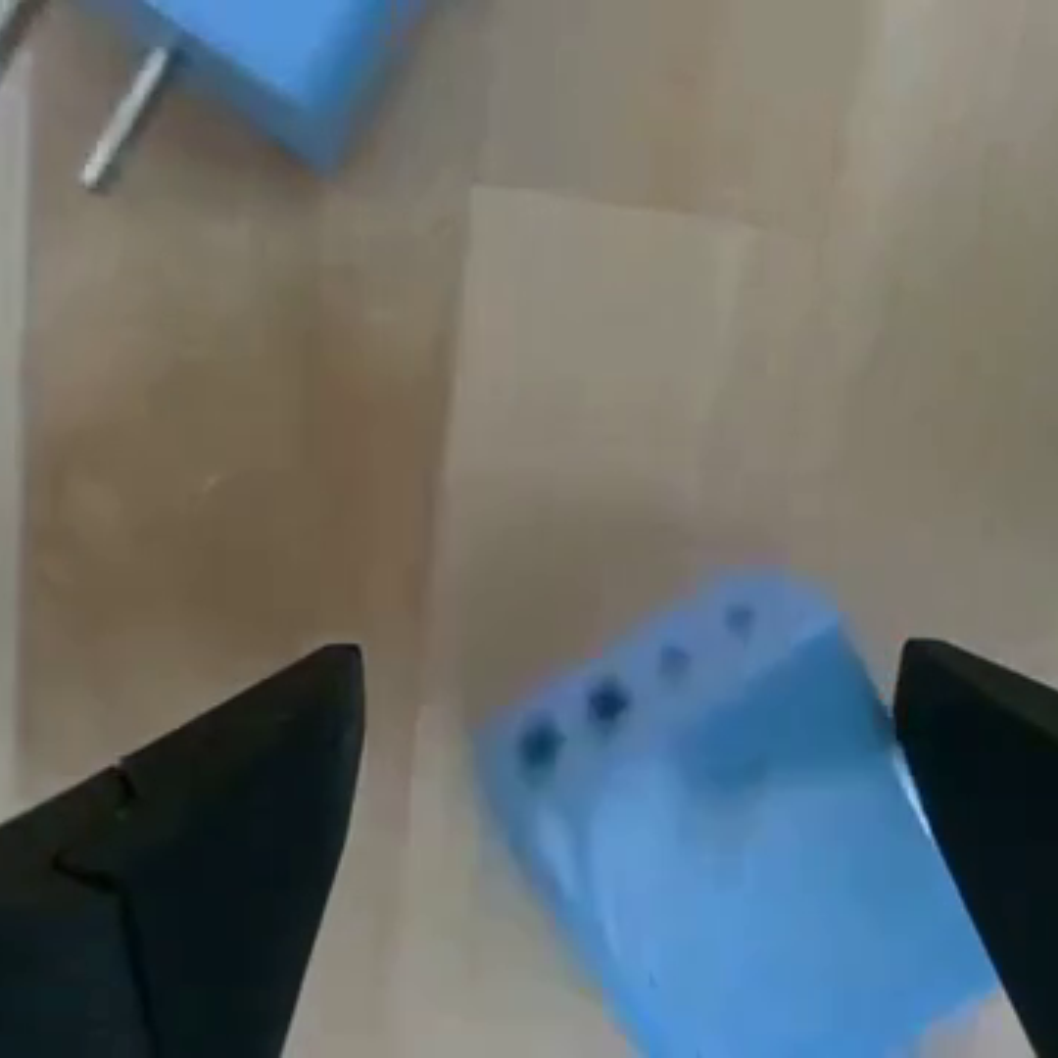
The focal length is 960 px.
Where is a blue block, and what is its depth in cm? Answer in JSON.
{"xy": [695, 792], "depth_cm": 10.2}
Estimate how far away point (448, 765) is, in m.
0.125
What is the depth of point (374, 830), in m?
0.124
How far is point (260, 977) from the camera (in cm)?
7.9
